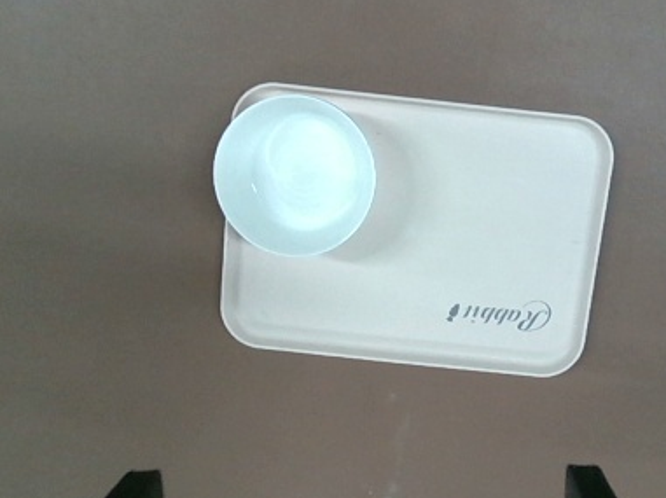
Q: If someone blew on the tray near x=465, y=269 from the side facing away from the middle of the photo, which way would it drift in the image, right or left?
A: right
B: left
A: B
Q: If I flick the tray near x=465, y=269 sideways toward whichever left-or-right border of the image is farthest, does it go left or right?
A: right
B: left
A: B
